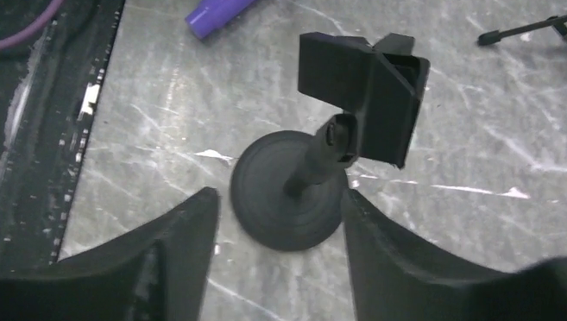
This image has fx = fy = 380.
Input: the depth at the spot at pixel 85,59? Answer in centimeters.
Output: 36.9 centimeters
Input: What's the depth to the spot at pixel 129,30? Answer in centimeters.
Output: 37.9 centimeters
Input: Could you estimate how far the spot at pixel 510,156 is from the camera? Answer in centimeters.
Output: 37.4 centimeters
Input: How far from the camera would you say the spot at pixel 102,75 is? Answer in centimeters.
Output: 36.7 centimeters
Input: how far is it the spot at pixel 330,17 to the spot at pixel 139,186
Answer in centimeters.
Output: 25.9 centimeters
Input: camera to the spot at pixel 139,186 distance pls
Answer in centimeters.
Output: 34.8 centimeters
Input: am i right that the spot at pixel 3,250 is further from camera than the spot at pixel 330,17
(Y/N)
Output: N
